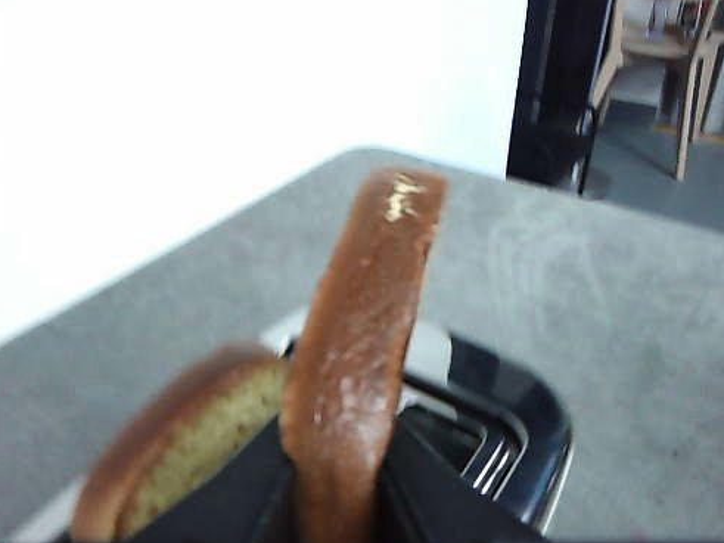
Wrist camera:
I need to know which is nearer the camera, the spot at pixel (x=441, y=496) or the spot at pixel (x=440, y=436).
spot at pixel (x=441, y=496)
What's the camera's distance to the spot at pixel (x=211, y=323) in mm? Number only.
646
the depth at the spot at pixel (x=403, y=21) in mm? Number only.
1058
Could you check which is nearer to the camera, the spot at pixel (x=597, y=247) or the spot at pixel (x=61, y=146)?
spot at pixel (x=61, y=146)
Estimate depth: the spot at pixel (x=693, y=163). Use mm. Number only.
3056
